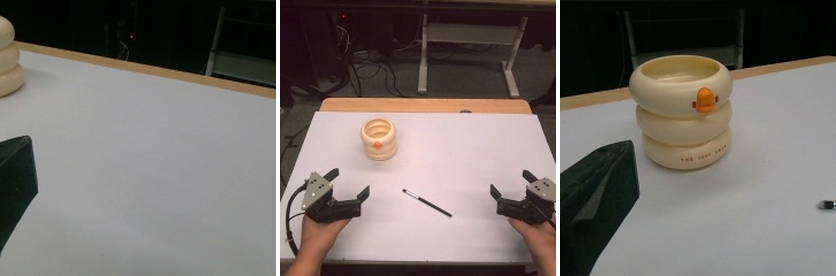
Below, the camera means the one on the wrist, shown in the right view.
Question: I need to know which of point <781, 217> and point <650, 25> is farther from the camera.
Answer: Point <650, 25>

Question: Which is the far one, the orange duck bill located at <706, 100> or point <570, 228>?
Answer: The orange duck bill located at <706, 100>

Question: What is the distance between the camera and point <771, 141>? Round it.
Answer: 0.31 meters

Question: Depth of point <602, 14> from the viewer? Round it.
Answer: 1.49 meters

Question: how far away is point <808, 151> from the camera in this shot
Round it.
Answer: 0.29 meters

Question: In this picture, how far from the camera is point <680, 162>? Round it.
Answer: 0.26 meters

